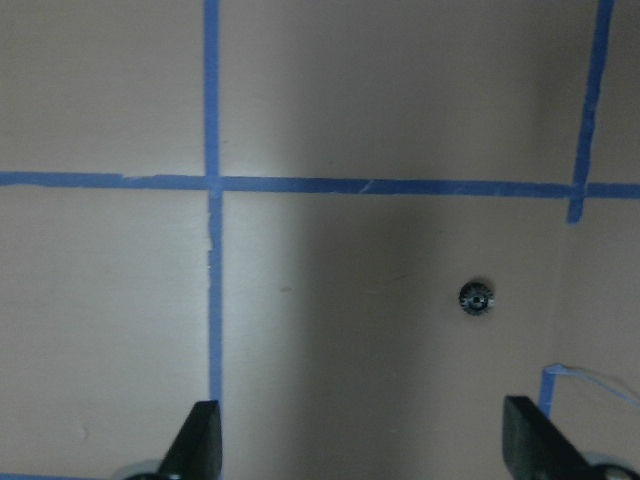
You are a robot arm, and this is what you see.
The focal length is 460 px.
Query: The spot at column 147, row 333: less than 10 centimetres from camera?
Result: No.
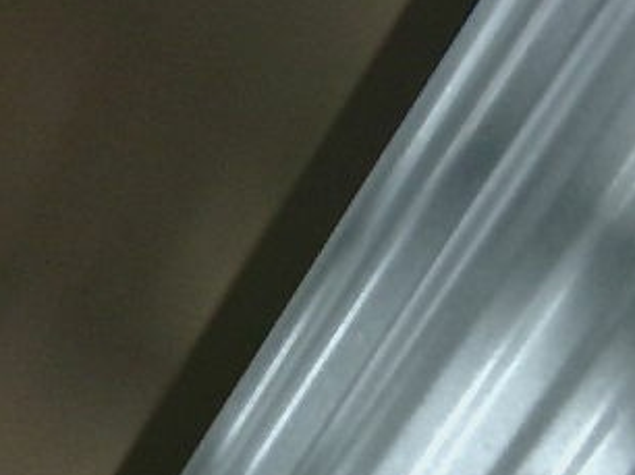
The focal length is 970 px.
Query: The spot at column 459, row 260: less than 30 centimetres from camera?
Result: Yes.
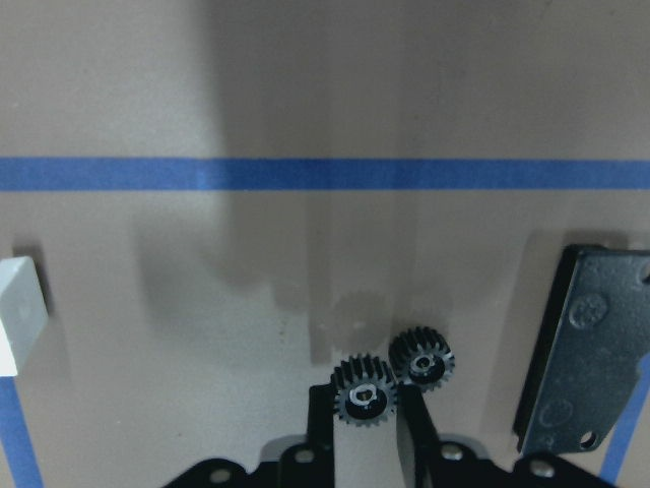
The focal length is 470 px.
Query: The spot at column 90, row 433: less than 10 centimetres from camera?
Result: No.
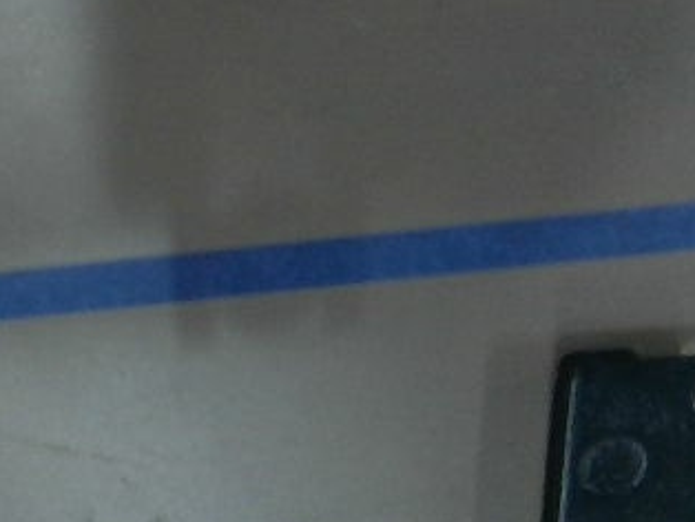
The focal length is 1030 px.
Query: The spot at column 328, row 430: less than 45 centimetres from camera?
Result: Yes.
